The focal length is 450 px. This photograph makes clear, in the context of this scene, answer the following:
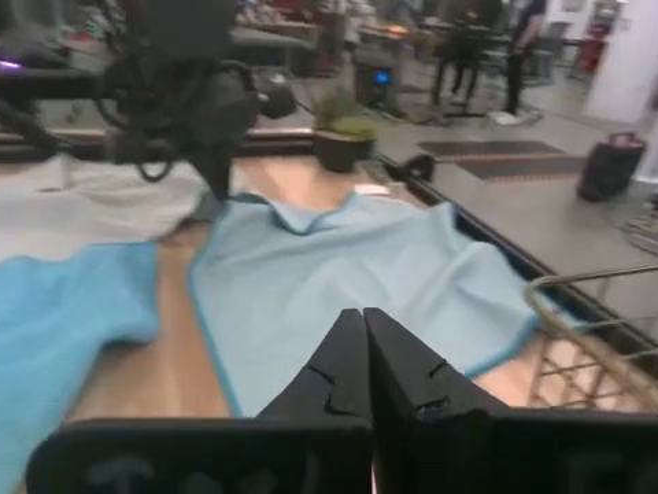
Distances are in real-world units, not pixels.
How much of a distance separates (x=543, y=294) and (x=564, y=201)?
3.19 metres

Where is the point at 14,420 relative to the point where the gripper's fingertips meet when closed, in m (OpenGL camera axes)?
(-0.196, -0.085, -0.148)

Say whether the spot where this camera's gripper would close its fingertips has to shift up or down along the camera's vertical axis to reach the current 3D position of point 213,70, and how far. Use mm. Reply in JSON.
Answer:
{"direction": "up", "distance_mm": 164}

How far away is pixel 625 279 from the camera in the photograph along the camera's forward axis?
230.7 cm

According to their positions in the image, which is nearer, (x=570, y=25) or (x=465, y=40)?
(x=465, y=40)

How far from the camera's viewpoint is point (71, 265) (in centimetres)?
39.3

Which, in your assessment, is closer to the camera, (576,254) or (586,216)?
(576,254)

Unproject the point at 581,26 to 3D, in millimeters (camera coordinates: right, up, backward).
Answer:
(2959, 2580, -5291)

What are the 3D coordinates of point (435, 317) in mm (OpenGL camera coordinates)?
(93, -63, -397)

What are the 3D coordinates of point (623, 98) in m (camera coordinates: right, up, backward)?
(3.232, 1.638, -4.981)

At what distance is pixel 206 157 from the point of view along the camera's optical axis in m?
0.42

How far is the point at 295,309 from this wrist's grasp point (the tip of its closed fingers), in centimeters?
27.8

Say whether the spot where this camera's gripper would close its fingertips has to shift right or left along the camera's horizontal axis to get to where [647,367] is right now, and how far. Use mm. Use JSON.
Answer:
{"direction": "right", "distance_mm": 250}

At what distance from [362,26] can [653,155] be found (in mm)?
2741

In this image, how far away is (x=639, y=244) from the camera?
2.70m

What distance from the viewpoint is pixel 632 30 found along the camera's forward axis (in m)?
4.77

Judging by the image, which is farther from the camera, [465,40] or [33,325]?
[465,40]

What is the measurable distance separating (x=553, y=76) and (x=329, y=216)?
6.12 m

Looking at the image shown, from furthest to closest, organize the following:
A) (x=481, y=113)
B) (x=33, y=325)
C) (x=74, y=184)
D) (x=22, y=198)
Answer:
(x=481, y=113) > (x=74, y=184) > (x=22, y=198) > (x=33, y=325)

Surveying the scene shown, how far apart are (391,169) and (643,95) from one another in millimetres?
5462

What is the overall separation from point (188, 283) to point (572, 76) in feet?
20.81

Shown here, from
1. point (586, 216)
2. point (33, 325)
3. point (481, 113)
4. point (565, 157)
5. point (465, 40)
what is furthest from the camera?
point (481, 113)

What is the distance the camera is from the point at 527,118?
5.28 meters

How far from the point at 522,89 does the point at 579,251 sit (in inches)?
149.86

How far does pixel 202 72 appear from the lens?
357 mm

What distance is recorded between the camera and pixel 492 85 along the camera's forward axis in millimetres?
5410

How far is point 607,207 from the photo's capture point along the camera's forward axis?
318.0 cm
